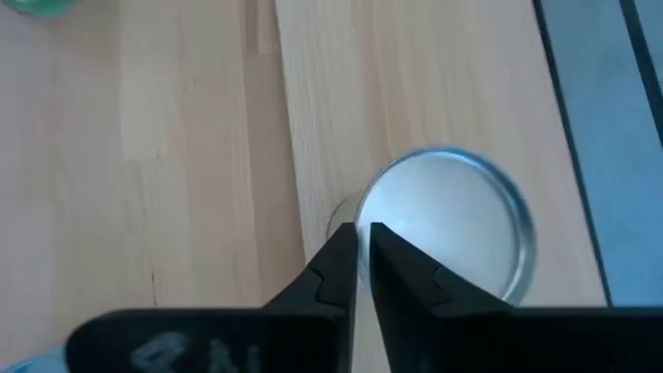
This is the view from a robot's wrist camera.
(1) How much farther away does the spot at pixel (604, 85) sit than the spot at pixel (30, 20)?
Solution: About 92.3 centimeters
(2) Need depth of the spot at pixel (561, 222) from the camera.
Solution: About 22.7 centimeters
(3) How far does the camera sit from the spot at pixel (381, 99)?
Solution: About 23.1 centimeters
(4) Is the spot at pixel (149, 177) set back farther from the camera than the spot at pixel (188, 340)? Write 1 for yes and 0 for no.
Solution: 1
